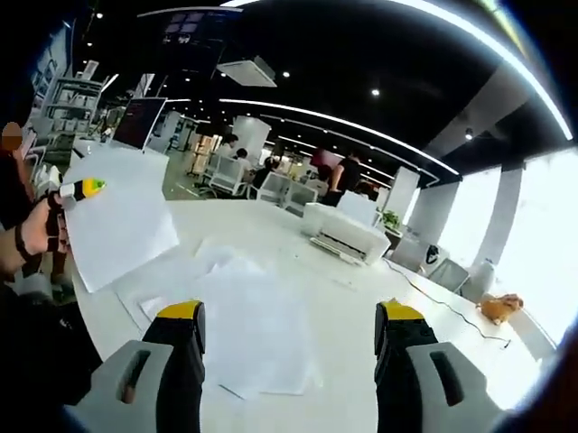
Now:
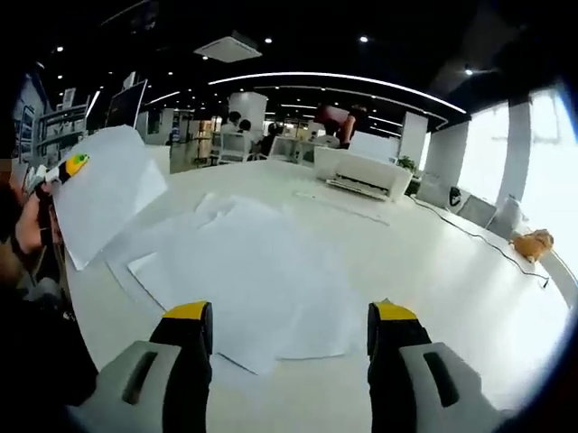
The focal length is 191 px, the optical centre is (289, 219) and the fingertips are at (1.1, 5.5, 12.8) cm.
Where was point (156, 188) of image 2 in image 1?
[170, 241]
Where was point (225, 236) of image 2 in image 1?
[221, 291]
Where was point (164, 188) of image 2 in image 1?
[177, 241]
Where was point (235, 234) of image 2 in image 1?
[229, 290]
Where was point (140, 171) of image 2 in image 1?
[157, 223]
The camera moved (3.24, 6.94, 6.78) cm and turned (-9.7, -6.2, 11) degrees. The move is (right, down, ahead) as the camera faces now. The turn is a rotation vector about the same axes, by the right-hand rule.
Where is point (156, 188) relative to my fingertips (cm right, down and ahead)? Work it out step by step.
In image 1: (170, 241)
Lens distortion: too large to triangulate
Depth: about 22.5 cm
Right of the camera: about -19.3 cm
Down from the camera: about -4.4 cm
Offset = (right, down, depth) - fingertips = (-19.3, -4.4, 22.5) - (1.1, 5.5, 12.8) = (-20.4, -9.9, 9.7) cm
Would the fingertips close on that exact spot? no
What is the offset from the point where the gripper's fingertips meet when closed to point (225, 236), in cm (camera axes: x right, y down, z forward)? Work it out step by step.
In image 1: (221, 291)
Lens distortion: too large to triangulate
Depth: about 28.8 cm
Right of the camera: about -10.2 cm
Down from the camera: about 2.8 cm
Offset = (right, down, depth) - fingertips = (-10.2, 2.8, 28.8) - (1.1, 5.5, 12.8) = (-11.3, -2.7, 16.0) cm
Would the fingertips close on that exact spot? no
